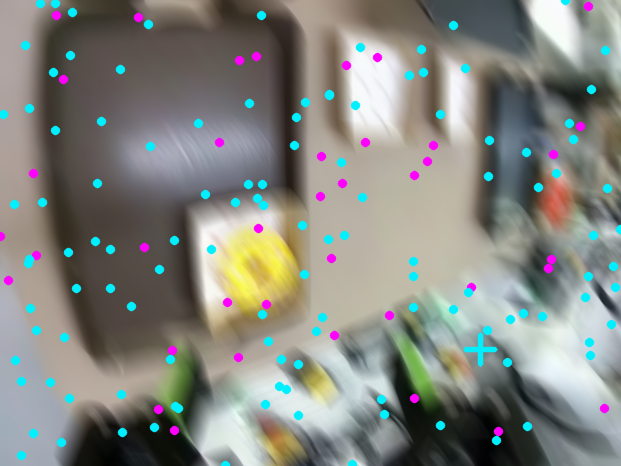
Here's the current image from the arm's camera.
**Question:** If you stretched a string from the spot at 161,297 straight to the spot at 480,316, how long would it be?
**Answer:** Approximately 88 centimeters.

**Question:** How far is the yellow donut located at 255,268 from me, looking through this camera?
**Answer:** Approximately 41 centimeters.

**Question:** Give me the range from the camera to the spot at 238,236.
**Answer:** Approximately 40 centimeters.

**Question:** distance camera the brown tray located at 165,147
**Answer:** Approximately 35 centimeters.

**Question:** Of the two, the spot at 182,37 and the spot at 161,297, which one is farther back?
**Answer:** The spot at 161,297.

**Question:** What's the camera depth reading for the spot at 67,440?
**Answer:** Approximately 35 centimeters.

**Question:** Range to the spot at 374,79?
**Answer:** Approximately 47 centimeters.

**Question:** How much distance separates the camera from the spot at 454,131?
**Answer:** Approximately 60 centimeters.

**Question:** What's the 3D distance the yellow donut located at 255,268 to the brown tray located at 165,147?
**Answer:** Approximately 17 centimeters.

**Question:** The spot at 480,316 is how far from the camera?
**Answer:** Approximately 92 centimeters.

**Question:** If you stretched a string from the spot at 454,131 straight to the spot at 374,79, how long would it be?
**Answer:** Approximately 22 centimeters.

